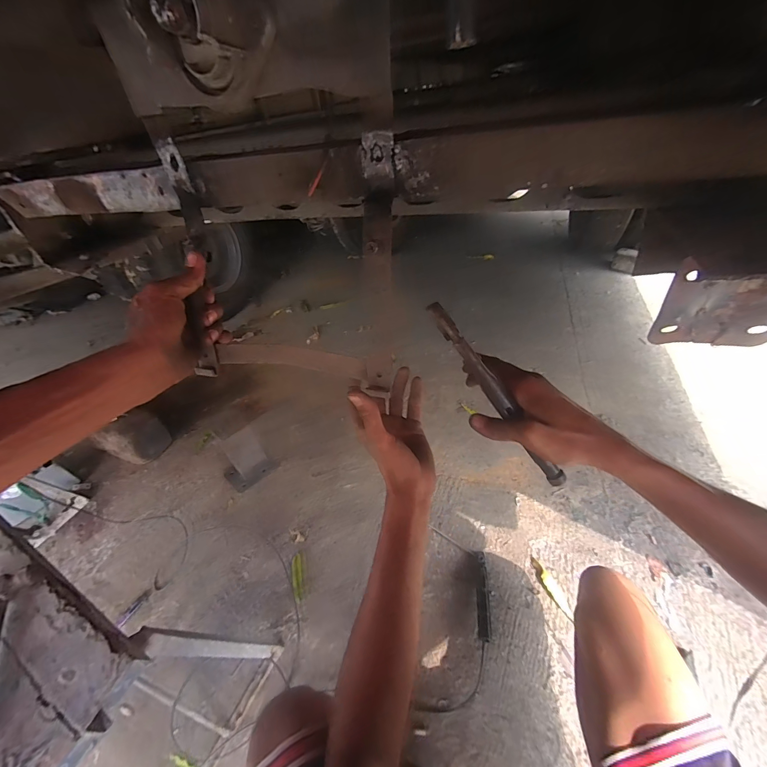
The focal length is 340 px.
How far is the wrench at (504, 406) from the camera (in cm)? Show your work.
Edges: (430, 304), (563, 484)
True span across the line of sight ≈ 21.2 cm
Span in the image = √((563 - 430)² + (484 - 304)²) = 224 px
Depth = focal length × true span / span in the image = 340 × 21.2 / 224 = 32.2 cm
